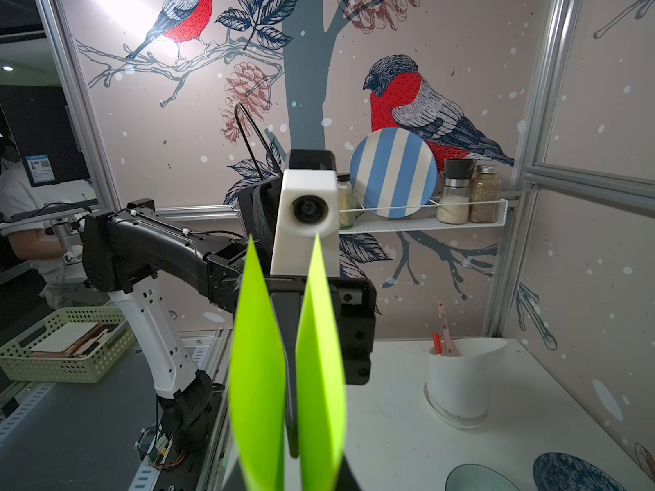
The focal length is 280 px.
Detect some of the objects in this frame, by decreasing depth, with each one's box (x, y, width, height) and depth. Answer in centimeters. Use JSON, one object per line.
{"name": "white wall shelf", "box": [339, 199, 169, 35], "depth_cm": 65.4}
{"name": "blue striped plate", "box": [350, 128, 87, 90], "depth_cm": 64.9}
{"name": "glass spice jar", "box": [436, 159, 39, 66], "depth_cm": 60.7}
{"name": "glass spice jar", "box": [470, 164, 31, 59], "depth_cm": 58.9}
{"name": "white cup", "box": [425, 338, 83, 90], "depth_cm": 50.5}

